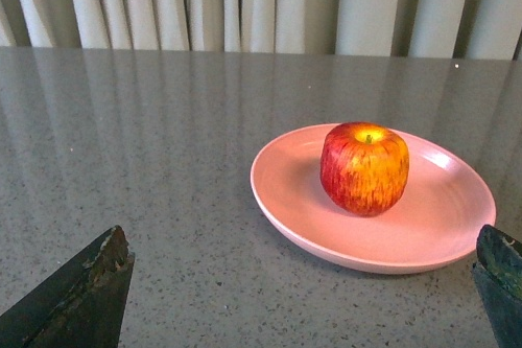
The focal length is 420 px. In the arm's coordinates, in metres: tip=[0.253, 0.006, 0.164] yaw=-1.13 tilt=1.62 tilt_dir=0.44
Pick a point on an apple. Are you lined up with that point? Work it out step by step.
Apple: pixel (365, 156)
Spot straight below the gripper: below the image
Offset right in the image ≈ 0.074 m
Offset up in the image ≈ 0.188 m
Image right, in the arm's axes = (cos(yaw), sin(yaw)) = (cos(-1.13), sin(-1.13)) = (0.427, -0.904)
Image up, in the arm's axes = (-sin(yaw), cos(yaw)) = (0.904, 0.427)
Move = offset right · image right + offset up · image up = 0.074 · (0.427, -0.904) + 0.188 · (0.904, 0.427) = (0.202, 0.013) m
New position = tip + move = (0.253, 0.006) + (0.202, 0.013) = (0.455, 0.019) m
Length of the move = √(0.202² + 0.013²) = 0.202 m
Lined up (within 0.02 m)? 0.202 ≥ 0.02, so no
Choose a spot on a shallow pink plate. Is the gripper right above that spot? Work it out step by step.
Shallow pink plate: pixel (428, 231)
Spot straight below the gripper: below the image
Offset right in the image ≈ 0.131 m
Offset up in the image ≈ 0.177 m
Image right, in the arm's axes = (cos(yaw), sin(yaw)) = (cos(-1.13), sin(-1.13)) = (0.427, -0.904)
Image up, in the arm's axes = (-sin(yaw), cos(yaw)) = (0.904, 0.427)
Move = offset right · image right + offset up · image up = 0.131 · (0.427, -0.904) + 0.177 · (0.904, 0.427) = (0.216, -0.043) m
New position = tip + move = (0.253, 0.006) + (0.216, -0.043) = (0.469, -0.037) m
Length of the move = √(0.216² + (-0.043)²) = 0.220 m
Lined up (within 0.02 m)? 0.220 ≥ 0.02, so no
